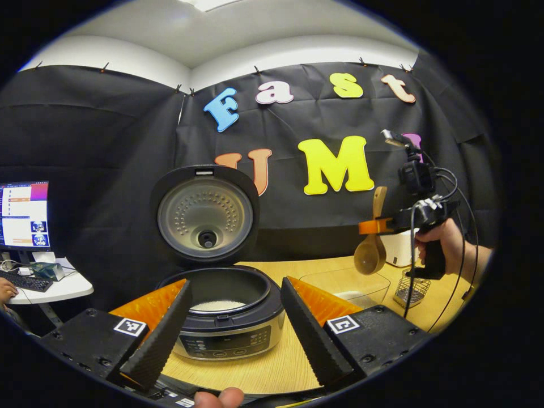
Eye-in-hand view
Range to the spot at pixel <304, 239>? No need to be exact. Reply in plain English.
Looking through the camera, the spot at pixel <304, 239> is about 79 cm away.
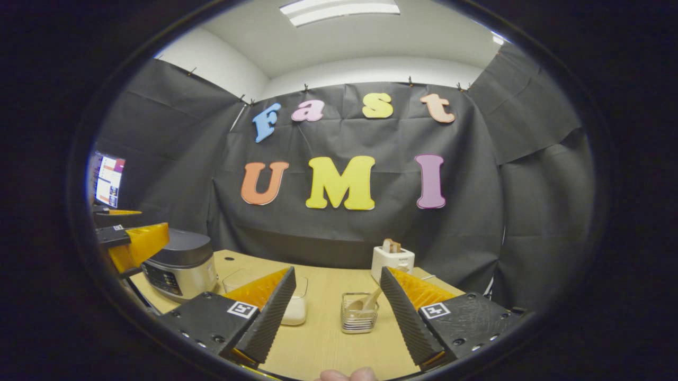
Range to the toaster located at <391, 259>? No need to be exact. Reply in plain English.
Looking through the camera, the toaster located at <391, 259> is about 57 cm away.
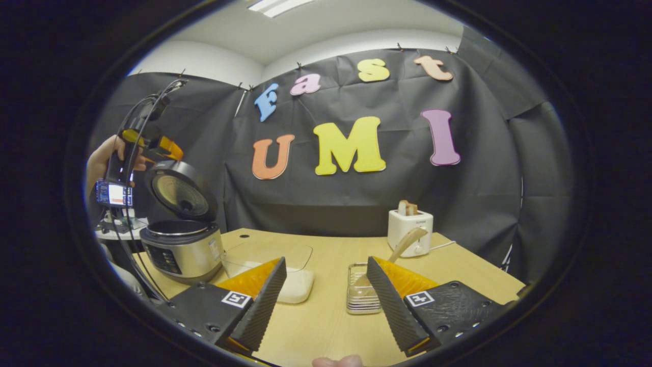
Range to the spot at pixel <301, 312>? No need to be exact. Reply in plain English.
Looking through the camera, the spot at pixel <301, 312> is about 26 cm away.
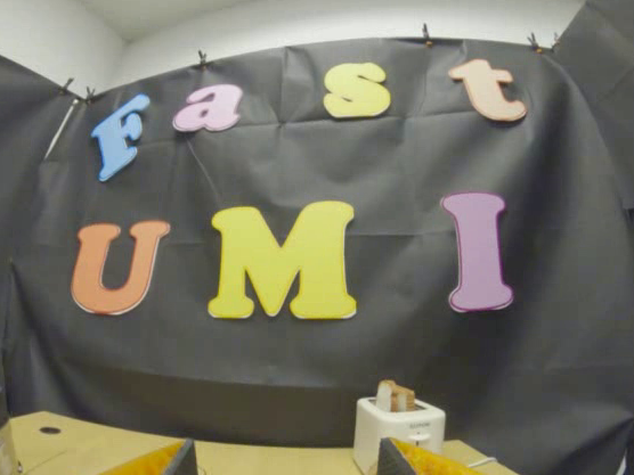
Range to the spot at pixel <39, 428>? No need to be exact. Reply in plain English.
Looking through the camera, the spot at pixel <39, 428> is about 63 cm away.
